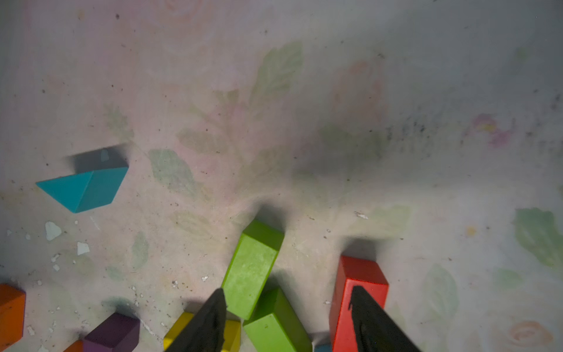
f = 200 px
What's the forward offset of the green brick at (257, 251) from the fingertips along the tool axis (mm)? 43
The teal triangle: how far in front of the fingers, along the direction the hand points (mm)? 70
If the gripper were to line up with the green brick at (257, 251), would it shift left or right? left
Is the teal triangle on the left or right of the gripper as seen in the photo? left
